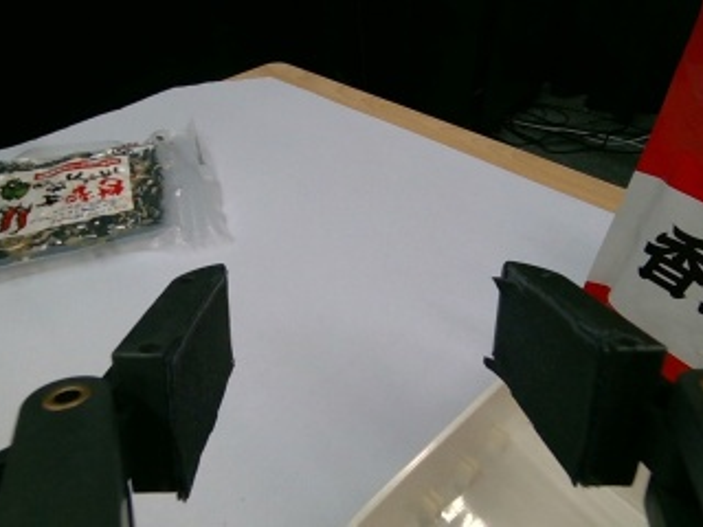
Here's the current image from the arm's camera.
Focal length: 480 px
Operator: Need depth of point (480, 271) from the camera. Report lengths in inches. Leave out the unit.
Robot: 13.9
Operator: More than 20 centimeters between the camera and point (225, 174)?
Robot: yes
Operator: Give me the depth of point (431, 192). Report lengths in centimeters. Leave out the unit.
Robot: 42.6
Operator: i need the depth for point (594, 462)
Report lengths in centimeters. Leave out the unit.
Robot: 7.3
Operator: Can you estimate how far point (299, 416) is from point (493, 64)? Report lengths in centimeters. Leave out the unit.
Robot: 151.6
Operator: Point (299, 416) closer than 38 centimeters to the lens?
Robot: yes
